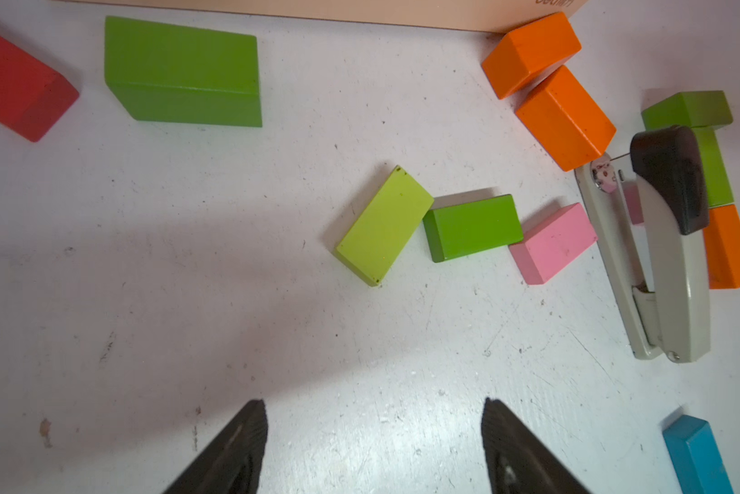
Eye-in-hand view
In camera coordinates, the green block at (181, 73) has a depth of 13.2 centimetres.
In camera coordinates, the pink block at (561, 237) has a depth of 20.1 centimetres.
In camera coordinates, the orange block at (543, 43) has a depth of 20.3 centimetres.
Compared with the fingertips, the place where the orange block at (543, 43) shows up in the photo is higher.
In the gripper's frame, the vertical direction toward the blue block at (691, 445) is down.
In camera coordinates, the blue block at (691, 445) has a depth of 21.0 centimetres.
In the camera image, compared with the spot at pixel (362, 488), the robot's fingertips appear higher.
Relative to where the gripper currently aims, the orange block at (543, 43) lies 11.5 centimetres to the right and 10.9 centimetres up.
